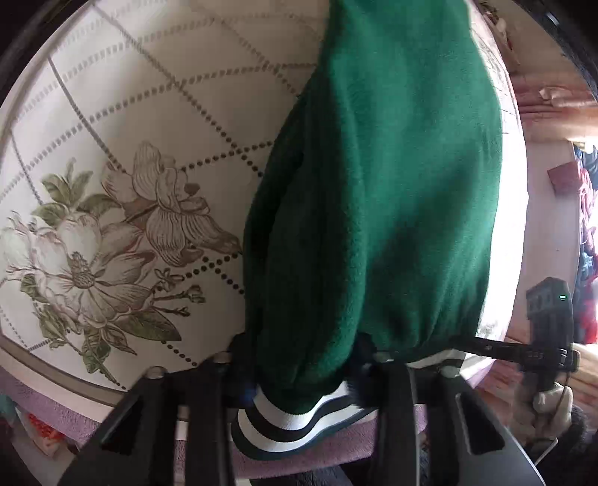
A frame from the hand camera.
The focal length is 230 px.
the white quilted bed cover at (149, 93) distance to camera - 102 mm
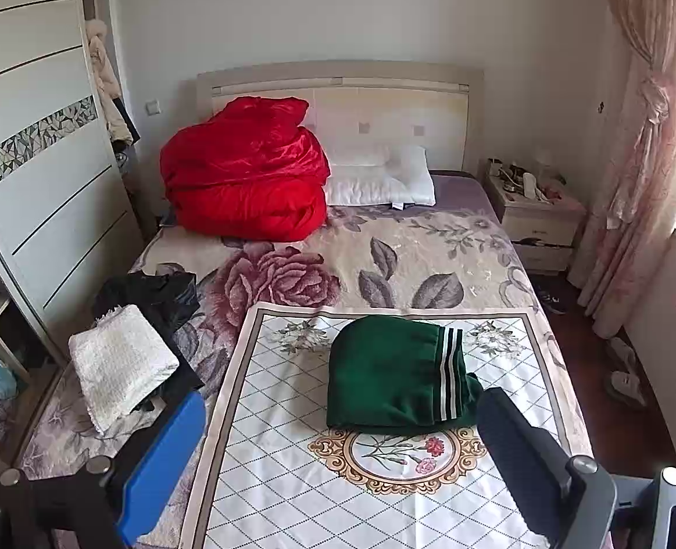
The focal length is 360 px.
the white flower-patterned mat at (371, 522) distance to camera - 549 mm
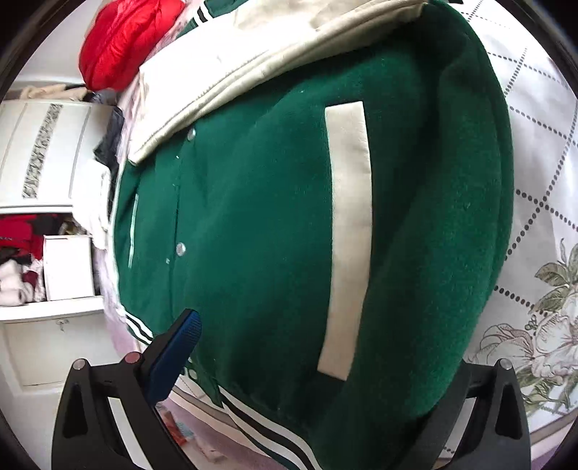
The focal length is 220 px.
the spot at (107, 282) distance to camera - 601 mm
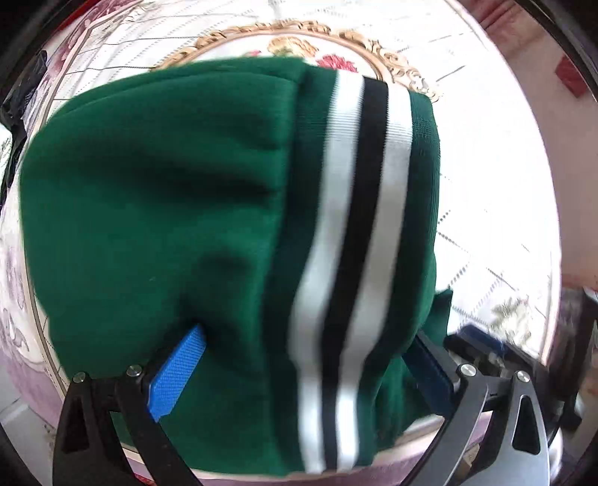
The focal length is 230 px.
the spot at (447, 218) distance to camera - 179 mm
